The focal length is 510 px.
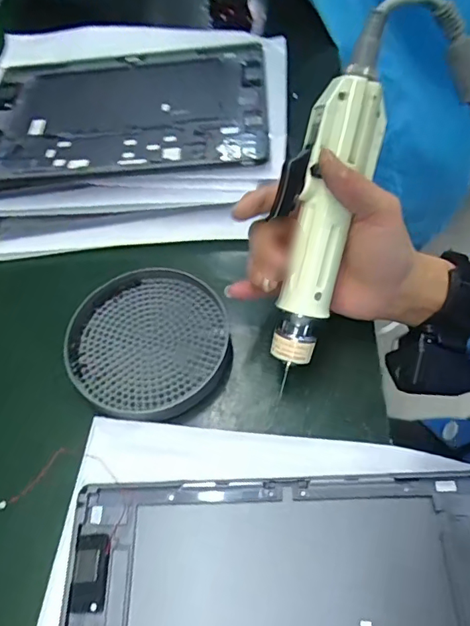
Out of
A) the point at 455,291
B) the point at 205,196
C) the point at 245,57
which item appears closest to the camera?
the point at 455,291

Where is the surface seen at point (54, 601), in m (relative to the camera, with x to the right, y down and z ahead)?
(-0.102, 0.163, 0.290)

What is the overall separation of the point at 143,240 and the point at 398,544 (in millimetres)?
293

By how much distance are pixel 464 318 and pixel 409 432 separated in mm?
228

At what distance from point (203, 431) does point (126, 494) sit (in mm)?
60

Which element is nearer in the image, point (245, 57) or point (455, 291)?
point (455, 291)

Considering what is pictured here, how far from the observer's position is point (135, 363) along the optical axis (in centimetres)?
36.3

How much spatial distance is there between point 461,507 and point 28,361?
0.311 metres

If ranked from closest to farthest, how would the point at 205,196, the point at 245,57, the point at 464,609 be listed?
the point at 464,609
the point at 205,196
the point at 245,57

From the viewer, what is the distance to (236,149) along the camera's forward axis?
41.5cm

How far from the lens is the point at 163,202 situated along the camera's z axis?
41.5cm

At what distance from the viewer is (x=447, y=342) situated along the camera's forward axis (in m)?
0.347

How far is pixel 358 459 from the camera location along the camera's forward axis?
0.317 meters

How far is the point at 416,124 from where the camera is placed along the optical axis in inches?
25.88

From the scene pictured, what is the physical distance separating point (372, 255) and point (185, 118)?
223mm

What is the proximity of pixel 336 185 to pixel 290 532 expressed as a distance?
0.202 meters

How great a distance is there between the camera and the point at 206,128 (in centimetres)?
42.6

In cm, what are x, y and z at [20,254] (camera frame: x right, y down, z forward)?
(-18.0, -5.0, 43.0)

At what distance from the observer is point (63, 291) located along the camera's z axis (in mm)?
417

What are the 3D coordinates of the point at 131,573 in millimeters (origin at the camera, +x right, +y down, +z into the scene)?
(-59, 150, 295)

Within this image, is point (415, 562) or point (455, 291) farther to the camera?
point (455, 291)

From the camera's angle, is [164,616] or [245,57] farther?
[245,57]

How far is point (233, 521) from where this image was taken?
0.306 metres
